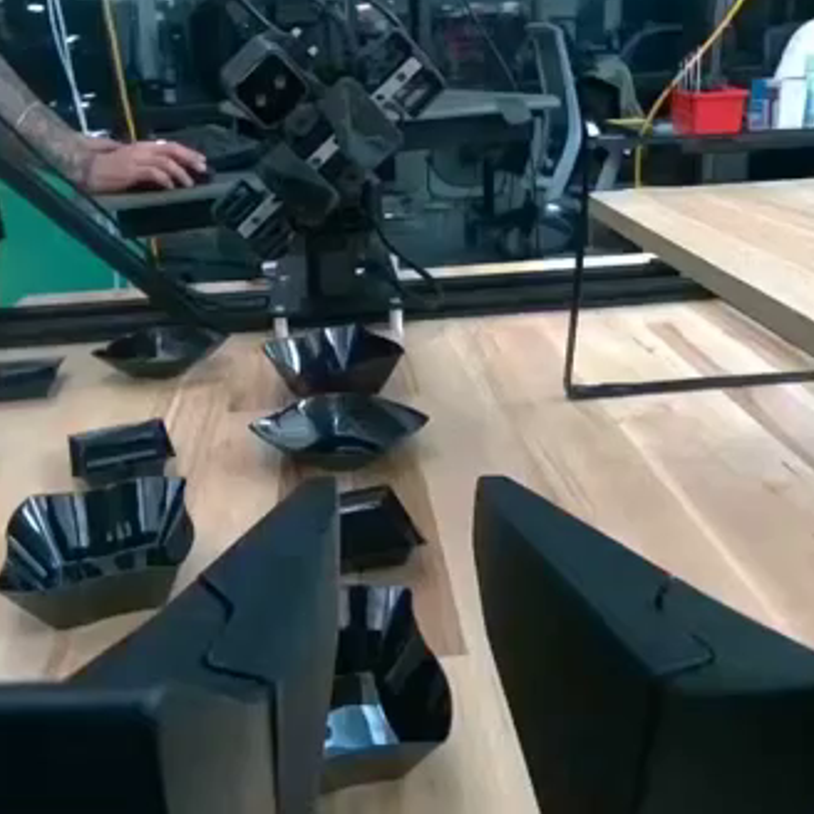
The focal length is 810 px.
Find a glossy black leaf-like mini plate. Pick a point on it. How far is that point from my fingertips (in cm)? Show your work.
Where the fingertips would meet: at (420, 504), depth ~ 10.9 cm
Glossy black leaf-like mini plate: at (152, 353), depth ~ 67.0 cm
Forward = object depth - fingertip depth = 67.0 - 10.9 = 56.1 cm
Right of the fingertips ~ -16.8 cm
Down from the fingertips ~ -3.0 cm
Distance = sqrt(forward**2 + right**2 + down**2) = sqrt(56.1**2 + (-16.8)**2 + (-3.0)**2) = 58.6 cm
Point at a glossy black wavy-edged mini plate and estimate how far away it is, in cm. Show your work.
Location: (333, 358)
Edge pixels: (274, 362), (398, 358)
Size in the image = sqrt((398 - 274)**2 + (362 - 358)**2) = 124 px
True size ~ 9.3 cm
Distance = focal length * true size / size in the image = 810 * 9.3 / 124 = 60.8 cm
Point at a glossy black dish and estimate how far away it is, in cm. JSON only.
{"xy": [95, 542], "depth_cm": 40.8}
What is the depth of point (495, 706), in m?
0.313
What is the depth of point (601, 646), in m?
0.066
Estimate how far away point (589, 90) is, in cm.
310.1
